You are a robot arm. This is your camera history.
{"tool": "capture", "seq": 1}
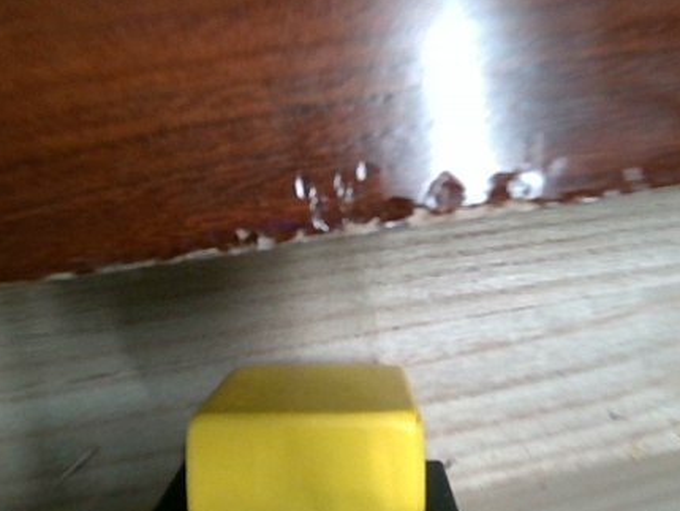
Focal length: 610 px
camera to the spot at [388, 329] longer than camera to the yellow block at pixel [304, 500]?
yes
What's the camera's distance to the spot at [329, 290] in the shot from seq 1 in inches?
7.1
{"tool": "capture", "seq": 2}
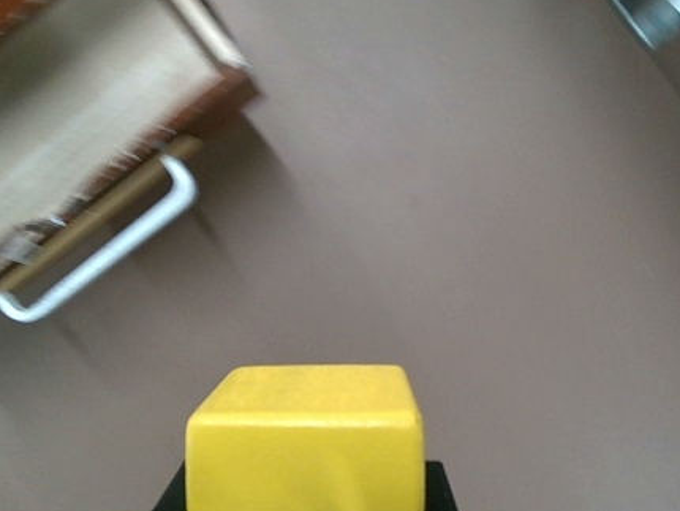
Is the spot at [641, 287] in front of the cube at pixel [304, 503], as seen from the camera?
no
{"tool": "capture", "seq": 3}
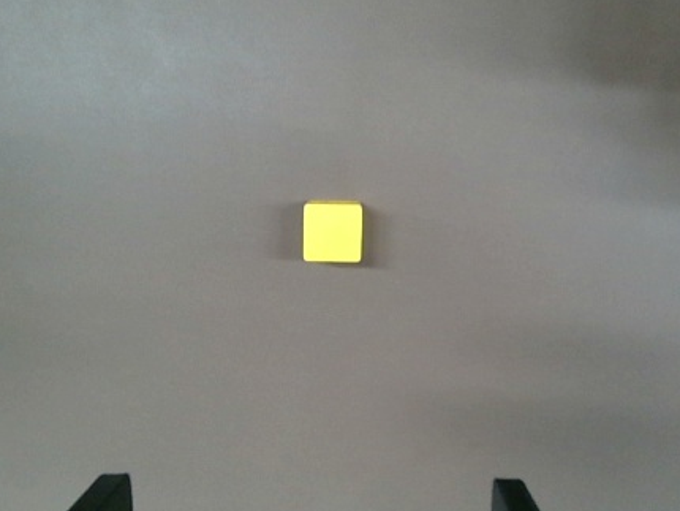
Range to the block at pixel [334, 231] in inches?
20.5
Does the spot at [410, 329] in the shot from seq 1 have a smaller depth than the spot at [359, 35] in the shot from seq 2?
yes
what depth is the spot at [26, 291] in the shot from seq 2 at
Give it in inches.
18.9
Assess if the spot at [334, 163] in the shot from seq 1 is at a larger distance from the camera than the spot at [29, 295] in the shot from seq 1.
no
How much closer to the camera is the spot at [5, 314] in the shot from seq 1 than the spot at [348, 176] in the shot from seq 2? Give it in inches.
16.2
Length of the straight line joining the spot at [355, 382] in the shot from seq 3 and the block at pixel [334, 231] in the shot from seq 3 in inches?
6.3
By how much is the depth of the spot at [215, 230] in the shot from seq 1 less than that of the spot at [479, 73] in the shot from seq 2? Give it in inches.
19.3
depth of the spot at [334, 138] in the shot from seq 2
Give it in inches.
23.2
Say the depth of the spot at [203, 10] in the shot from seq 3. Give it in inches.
21.7
